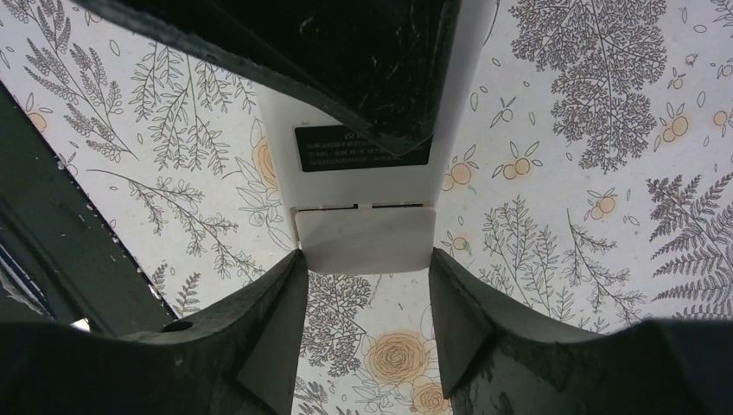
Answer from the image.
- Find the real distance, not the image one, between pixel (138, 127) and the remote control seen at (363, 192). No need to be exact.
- 6 inches
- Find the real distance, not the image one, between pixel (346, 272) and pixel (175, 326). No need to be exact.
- 3 inches
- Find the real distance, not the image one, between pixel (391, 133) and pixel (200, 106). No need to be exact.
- 6 inches
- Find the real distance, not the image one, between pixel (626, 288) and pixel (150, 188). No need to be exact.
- 12 inches
